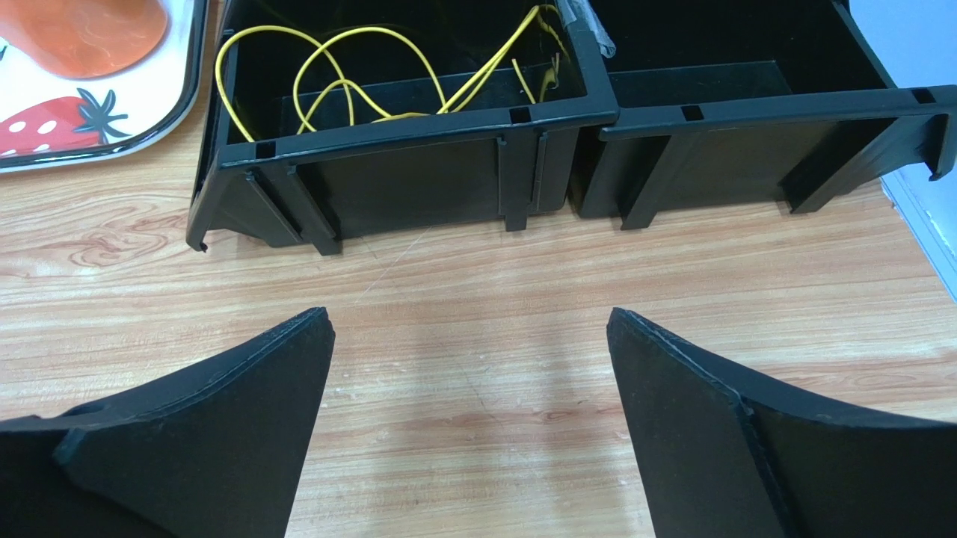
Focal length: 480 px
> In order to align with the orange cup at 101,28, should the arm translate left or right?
Left
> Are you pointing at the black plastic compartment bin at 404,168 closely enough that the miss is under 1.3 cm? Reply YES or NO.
NO
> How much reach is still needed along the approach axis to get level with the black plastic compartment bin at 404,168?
6.3 cm
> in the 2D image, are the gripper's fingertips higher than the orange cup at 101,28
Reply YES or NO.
NO
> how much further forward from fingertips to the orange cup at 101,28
18.6 cm
